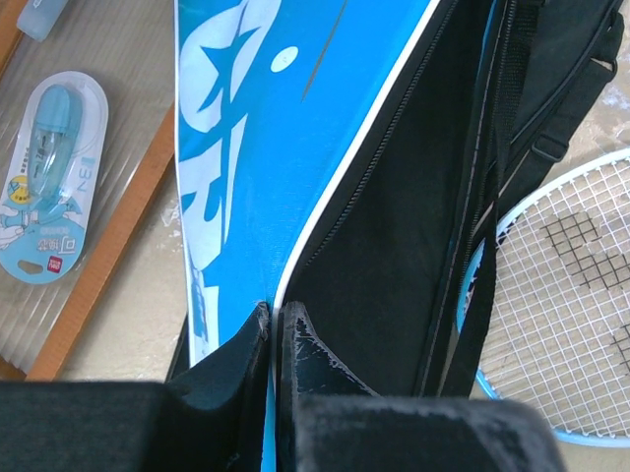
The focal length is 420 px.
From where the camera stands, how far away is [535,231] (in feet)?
0.995

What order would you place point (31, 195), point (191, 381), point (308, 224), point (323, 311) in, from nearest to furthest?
point (191, 381) → point (308, 224) → point (323, 311) → point (31, 195)

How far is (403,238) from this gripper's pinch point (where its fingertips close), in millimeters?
171

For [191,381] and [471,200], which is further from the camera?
[471,200]

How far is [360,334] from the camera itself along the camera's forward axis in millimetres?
295

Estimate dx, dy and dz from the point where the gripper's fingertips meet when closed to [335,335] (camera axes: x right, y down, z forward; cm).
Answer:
(2.4, 4.2, 14.4)

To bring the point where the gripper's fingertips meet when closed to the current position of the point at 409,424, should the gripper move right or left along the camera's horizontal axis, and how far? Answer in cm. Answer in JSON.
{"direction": "right", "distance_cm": 1.8}

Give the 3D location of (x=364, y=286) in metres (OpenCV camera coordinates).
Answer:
(0.034, 0.035, 0.294)

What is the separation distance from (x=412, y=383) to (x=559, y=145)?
201mm

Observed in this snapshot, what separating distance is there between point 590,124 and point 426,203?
131 mm

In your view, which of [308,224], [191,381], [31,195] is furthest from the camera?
[31,195]

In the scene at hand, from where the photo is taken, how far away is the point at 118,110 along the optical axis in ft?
1.077

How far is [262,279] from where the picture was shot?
0.468 ft

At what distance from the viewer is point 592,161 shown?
0.977 feet

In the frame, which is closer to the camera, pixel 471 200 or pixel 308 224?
pixel 308 224

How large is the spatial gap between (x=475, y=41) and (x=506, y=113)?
5.4 centimetres

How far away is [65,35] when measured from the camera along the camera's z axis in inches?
13.14

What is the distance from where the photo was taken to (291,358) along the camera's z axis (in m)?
0.095

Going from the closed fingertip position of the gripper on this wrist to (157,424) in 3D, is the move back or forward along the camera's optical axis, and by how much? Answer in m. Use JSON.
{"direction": "back", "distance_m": 0.114}

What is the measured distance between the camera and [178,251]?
335 millimetres

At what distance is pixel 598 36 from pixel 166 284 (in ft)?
1.183

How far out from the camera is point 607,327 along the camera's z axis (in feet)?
0.969

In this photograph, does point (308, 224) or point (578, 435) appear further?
point (578, 435)

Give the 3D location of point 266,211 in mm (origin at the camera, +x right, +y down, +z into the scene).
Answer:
(-17, -9, 151)

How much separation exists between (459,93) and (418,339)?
17.7 cm

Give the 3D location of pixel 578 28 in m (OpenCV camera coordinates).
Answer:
(0.180, -0.142, 0.291)

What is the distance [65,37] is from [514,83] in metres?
0.345
